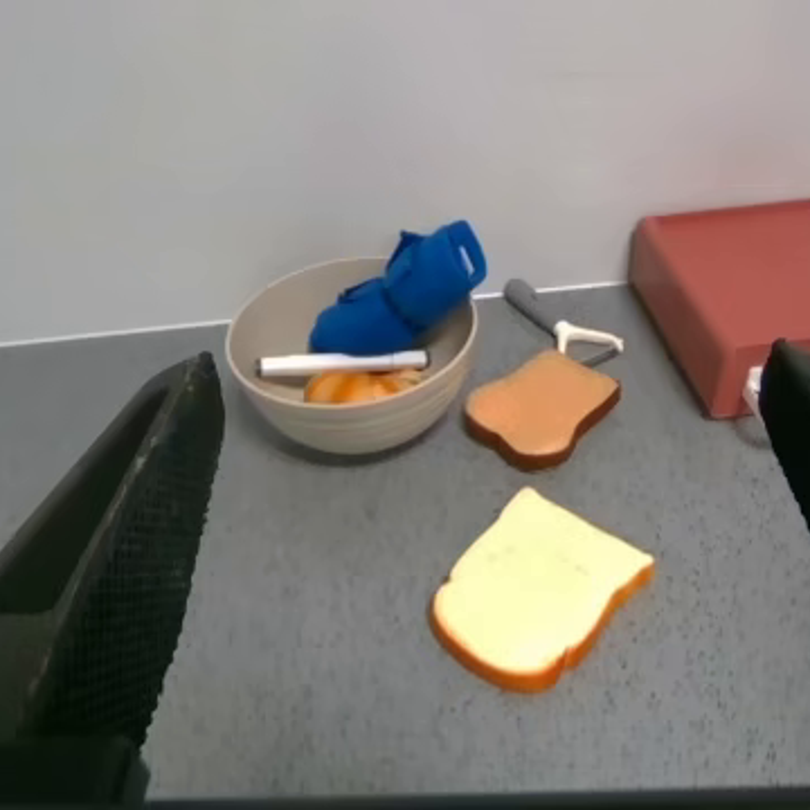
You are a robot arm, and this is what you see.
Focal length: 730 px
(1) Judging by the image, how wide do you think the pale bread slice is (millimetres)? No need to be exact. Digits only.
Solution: 103
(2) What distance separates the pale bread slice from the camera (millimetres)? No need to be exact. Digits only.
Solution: 386
